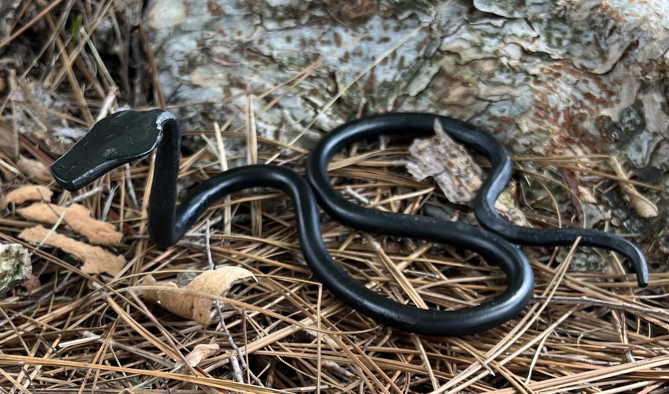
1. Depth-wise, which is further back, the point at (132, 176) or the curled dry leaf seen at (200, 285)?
the point at (132, 176)
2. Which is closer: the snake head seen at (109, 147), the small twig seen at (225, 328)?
the snake head
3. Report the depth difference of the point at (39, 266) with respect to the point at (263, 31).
approx. -62mm
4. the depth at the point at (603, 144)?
approx. 295mm
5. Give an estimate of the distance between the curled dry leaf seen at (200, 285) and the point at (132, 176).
approx. 91mm
